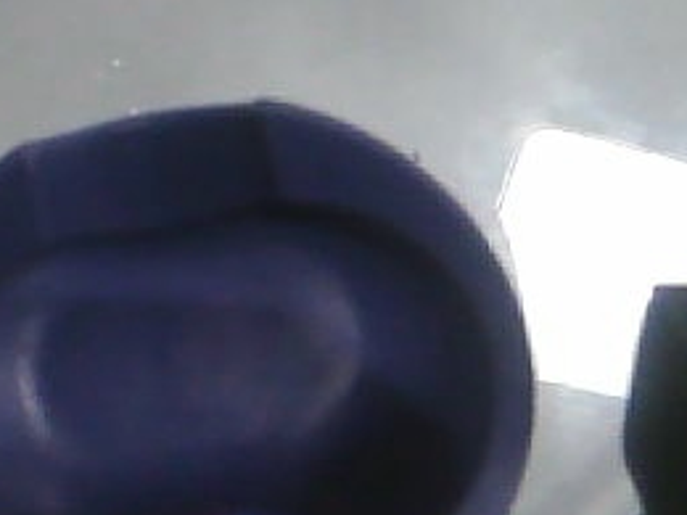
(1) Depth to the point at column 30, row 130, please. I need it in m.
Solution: 0.169 m
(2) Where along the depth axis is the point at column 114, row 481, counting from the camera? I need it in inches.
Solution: 5.1 in
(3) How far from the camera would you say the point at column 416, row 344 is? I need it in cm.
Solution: 12.9 cm
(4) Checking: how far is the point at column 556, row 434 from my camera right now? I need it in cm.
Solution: 19.8 cm
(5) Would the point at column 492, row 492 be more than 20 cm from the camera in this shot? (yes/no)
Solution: No
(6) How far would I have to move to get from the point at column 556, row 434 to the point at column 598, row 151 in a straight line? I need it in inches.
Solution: 1.7 in
